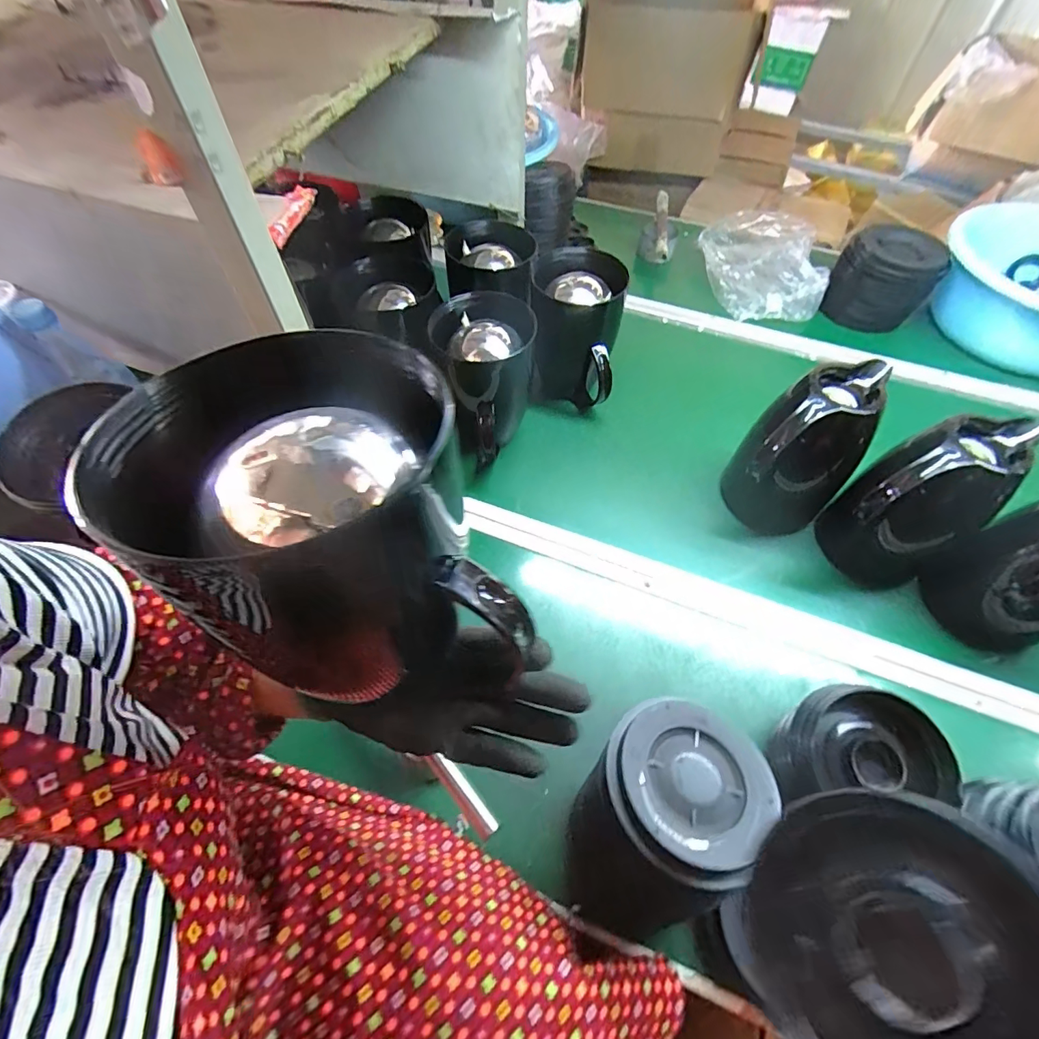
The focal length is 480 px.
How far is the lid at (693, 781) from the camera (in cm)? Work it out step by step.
Edge pixels: (612, 731), (765, 837)
Actual size ≈ 13.2 cm
Apparent size = √((765 - 612)² + (837 - 731)²) = 186 px
Depth = focal length × actual size / apparent size = 480 × 13.2 / 186 = 34.1 cm
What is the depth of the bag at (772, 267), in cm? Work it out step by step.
Edge pixels: (705, 270), (830, 270)
Actual size ≈ 23.8 cm
Apparent size = 830 - 705 = 125 px
Depth = focal length × actual size / apparent size = 480 × 23.8 / 125 = 91.4 cm
